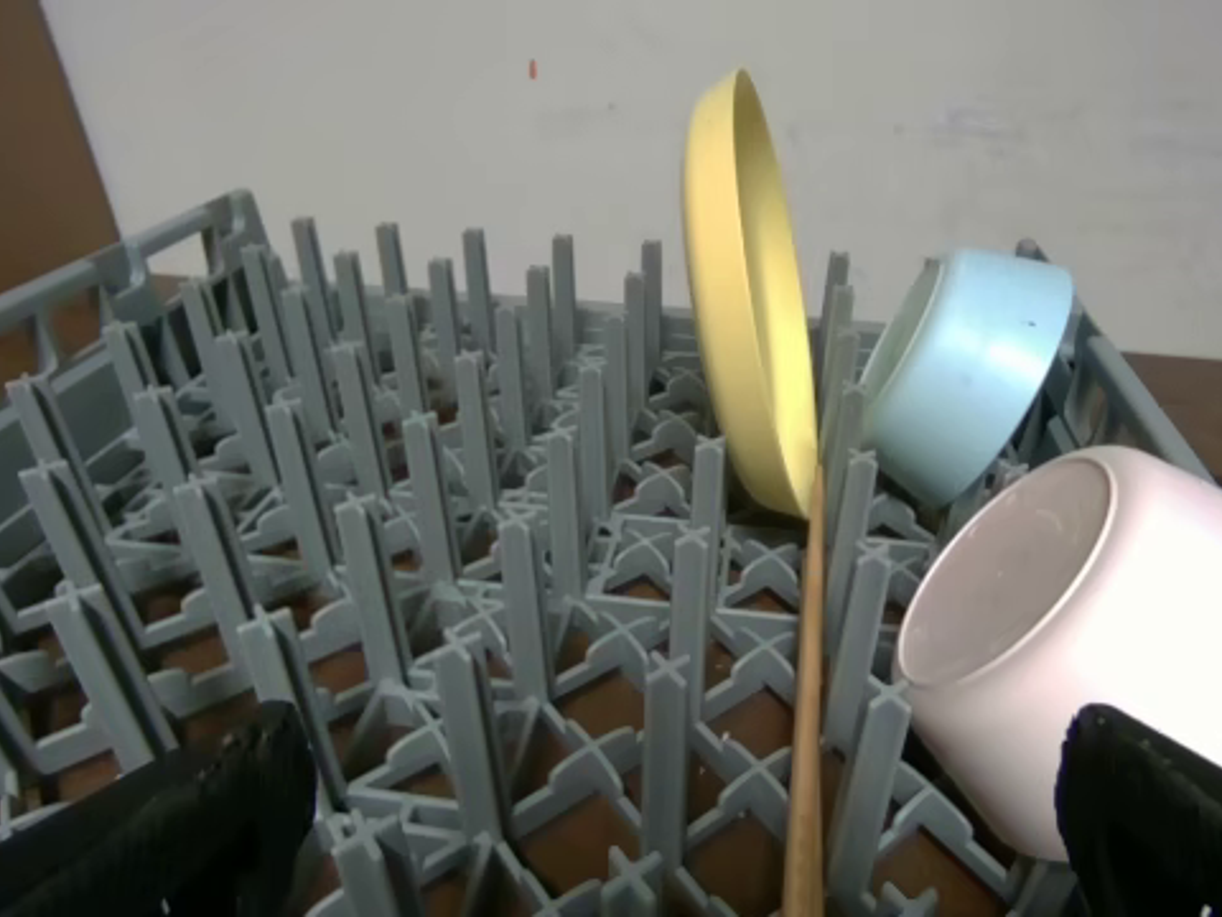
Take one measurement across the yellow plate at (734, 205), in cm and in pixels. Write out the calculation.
Actual size ≈ 16.2 cm
Edge pixels: (716, 86), (777, 509)
Apparent size = √((777 - 716)² + (509 - 86)²) = 427 px
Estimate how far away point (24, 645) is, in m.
0.314
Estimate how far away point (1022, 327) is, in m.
0.320
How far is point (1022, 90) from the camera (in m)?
0.513
